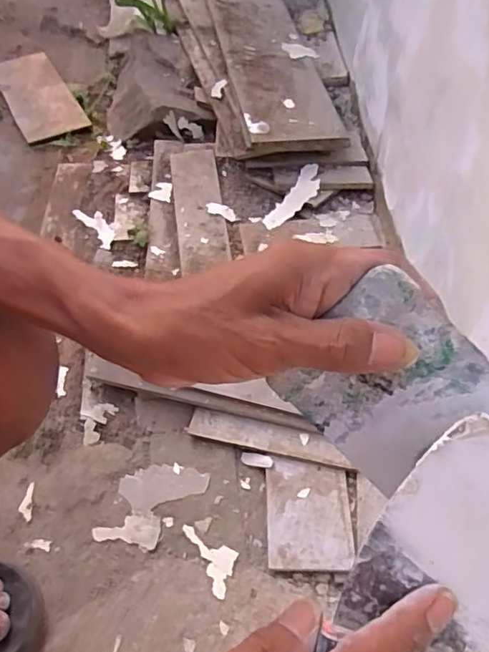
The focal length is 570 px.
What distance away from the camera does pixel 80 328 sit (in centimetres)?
25.4

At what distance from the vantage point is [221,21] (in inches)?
44.58

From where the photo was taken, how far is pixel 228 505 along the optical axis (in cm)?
62.8

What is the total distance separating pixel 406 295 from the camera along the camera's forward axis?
243mm

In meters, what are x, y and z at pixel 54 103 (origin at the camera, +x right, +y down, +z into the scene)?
(-0.392, -0.457, 1.137)

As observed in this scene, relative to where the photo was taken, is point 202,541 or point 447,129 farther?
point 447,129

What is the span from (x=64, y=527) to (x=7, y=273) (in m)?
0.442

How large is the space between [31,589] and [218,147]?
2.428 feet

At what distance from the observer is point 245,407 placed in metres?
0.669

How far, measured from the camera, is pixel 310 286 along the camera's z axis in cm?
23.9

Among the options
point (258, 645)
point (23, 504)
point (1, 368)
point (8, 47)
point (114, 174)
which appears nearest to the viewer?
point (258, 645)

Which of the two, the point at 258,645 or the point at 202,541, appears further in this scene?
the point at 202,541

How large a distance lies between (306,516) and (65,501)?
27.1 cm

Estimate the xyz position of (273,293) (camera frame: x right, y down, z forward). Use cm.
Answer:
(1.1, -1.3, 24.0)

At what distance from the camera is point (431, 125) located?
2.422 feet

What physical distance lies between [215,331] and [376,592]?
122 millimetres

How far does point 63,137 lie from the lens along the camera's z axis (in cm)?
107.4

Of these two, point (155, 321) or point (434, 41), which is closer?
point (155, 321)

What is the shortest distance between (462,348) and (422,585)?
96mm

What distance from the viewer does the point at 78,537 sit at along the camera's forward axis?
1.996ft

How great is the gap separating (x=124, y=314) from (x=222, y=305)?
0.044m

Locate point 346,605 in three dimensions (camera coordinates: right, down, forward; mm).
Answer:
(40, 112, 232)

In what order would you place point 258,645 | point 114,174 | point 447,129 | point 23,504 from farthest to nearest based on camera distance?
point 114,174 > point 447,129 > point 23,504 > point 258,645
